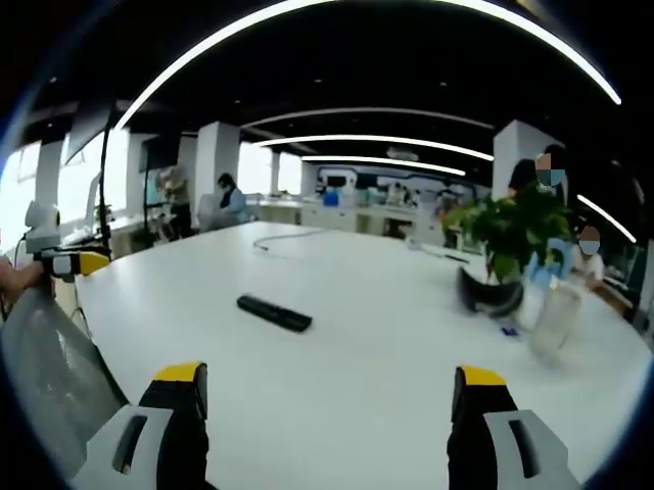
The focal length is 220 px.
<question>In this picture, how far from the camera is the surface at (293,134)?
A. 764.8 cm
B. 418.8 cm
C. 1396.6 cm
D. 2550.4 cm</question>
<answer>B. 418.8 cm</answer>
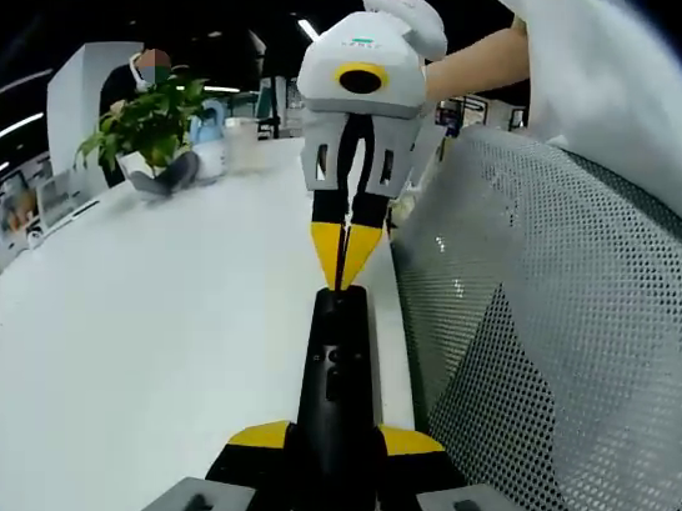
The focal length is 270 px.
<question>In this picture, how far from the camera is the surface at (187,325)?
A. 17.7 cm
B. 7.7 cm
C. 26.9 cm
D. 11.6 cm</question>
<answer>A. 17.7 cm</answer>
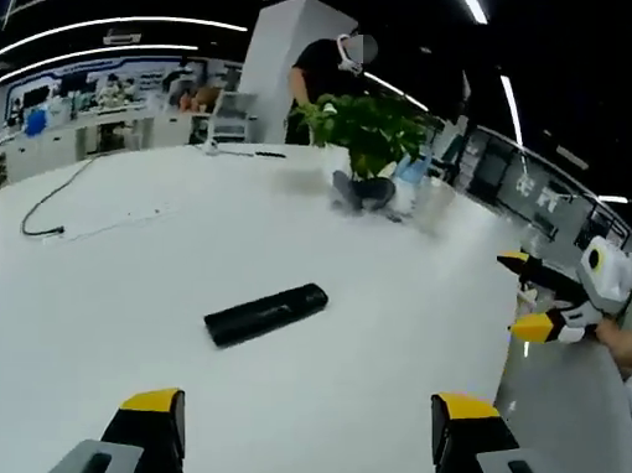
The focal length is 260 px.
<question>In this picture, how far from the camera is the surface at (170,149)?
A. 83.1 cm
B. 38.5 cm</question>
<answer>A. 83.1 cm</answer>
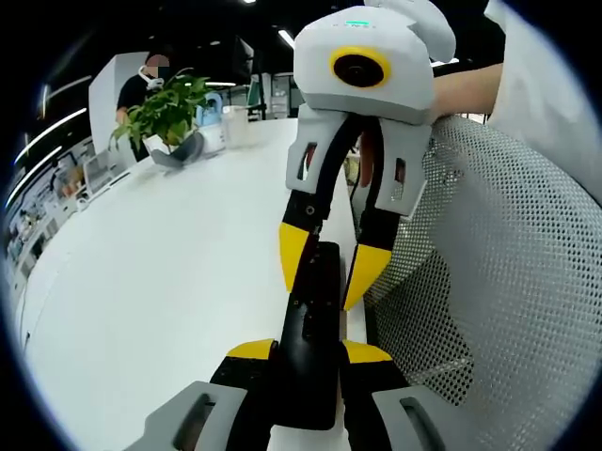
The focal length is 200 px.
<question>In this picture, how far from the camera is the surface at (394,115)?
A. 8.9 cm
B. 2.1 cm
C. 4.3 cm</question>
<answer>A. 8.9 cm</answer>
